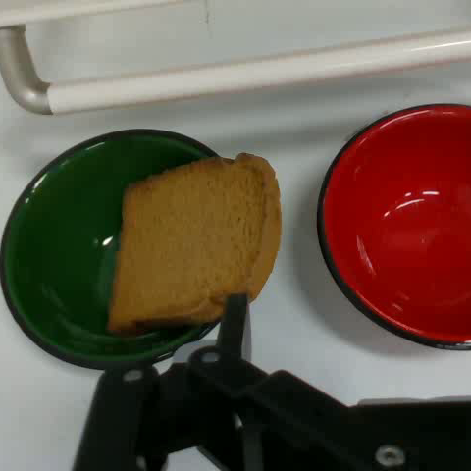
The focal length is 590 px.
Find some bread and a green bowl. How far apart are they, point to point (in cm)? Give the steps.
Bread: at (194, 242), depth: about 33.8 cm
Green bowl: at (50, 255), depth: about 37.9 cm
Gap across the image: about 9.7 cm
Depth gap = 37.9 - 33.8 = 4.1 cm
Straight-line distance = sqrt(gap across the image^2 + depth gap^2) = sqrt(9.7^2 + 4.1^2) = 10.5 cm
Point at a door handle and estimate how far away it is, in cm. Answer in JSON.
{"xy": [287, 67], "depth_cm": 31.7}
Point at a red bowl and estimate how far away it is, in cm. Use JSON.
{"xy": [451, 223], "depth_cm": 39.2}
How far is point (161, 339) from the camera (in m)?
0.350
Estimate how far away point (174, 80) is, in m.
0.320
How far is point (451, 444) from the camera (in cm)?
10.3
